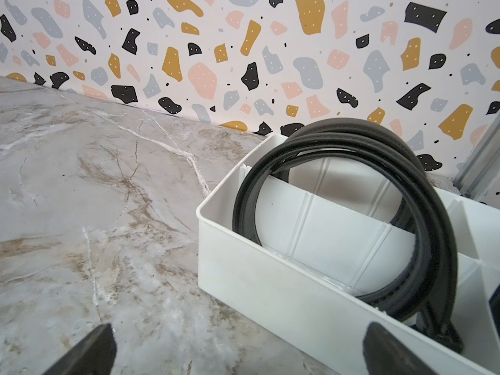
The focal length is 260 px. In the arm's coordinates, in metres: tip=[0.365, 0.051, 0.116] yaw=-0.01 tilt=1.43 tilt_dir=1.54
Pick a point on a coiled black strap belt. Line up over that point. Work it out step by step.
Coiled black strap belt: at (421, 291)
Going straight down, the gripper lands: below the picture
Offset right in the picture ≈ 0.120 m
Offset up in the picture ≈ 0.053 m
Picture right, in the arm's axes = (cos(yaw), sin(yaw)) = (cos(-0.01), sin(-0.01)) = (1.000, -0.010)
Picture up, in the arm's axes = (-sin(yaw), cos(yaw)) = (0.010, 1.000)
Move = offset right × picture right + offset up × picture up = 0.120 × (1.000, -0.010) + 0.053 × (0.010, 1.000) = (0.121, 0.052) m
New position = tip + move = (0.365, 0.051) + (0.121, 0.052) = (0.486, 0.103) m
Distance to move = √(0.121² + 0.052²) = 0.132 m
Lined up to begin with (within 0.02 m)? 0.132 ≥ 0.02, so no
